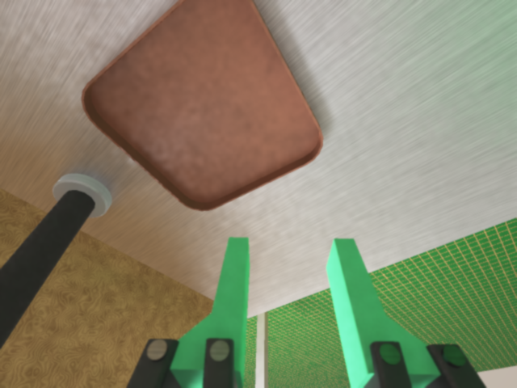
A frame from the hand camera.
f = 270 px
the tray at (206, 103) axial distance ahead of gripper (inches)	11.6
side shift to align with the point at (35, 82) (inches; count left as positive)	12.3
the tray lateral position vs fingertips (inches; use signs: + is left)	3.5
